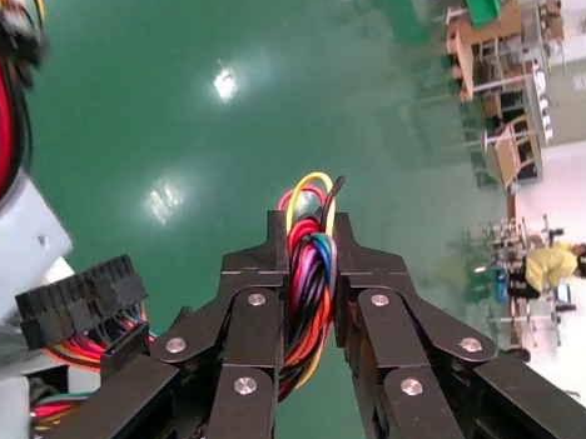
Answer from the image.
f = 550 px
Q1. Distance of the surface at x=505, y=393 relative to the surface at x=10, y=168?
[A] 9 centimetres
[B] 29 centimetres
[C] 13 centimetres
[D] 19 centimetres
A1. D

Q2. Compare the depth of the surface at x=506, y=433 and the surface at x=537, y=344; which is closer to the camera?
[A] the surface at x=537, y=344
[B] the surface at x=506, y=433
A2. B

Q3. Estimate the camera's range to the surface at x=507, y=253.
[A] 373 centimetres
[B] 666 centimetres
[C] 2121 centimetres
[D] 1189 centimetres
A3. B

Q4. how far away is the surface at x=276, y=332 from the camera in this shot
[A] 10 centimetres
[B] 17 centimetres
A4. A

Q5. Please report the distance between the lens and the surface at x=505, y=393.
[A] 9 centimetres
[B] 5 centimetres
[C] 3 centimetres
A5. A

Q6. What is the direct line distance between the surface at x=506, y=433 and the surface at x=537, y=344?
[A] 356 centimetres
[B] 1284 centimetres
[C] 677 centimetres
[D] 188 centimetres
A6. C

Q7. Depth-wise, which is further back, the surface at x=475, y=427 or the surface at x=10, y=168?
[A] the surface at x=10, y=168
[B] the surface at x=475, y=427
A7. A

